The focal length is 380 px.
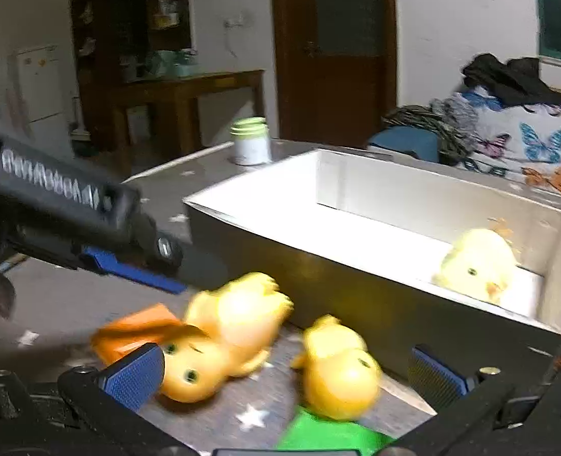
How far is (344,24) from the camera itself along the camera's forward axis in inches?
86.97

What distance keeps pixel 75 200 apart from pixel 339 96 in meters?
2.525

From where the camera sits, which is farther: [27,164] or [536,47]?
[536,47]

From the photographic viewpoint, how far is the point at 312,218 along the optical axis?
0.411 metres

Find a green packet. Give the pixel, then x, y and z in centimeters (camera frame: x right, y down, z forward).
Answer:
[332,432], at (2.4, 9.5, 15.6)

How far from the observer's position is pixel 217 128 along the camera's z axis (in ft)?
9.732

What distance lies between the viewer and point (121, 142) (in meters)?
2.608

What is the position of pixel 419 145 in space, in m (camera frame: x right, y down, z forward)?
(0.515, -0.312, 1.321)

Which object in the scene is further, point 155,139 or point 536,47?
point 155,139

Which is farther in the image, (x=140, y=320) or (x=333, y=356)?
(x=140, y=320)

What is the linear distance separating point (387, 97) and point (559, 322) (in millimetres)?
2113

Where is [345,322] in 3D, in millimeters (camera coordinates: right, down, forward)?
(40, 57, 222)

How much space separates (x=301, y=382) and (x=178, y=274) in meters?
0.111

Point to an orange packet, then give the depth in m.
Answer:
[134,328], 0.230 m

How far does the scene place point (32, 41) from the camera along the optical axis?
11.092ft

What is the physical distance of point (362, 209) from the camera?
0.406 m

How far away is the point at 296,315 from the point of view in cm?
25.2

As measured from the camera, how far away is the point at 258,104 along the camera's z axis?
2599mm

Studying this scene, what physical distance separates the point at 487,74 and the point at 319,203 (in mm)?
1555
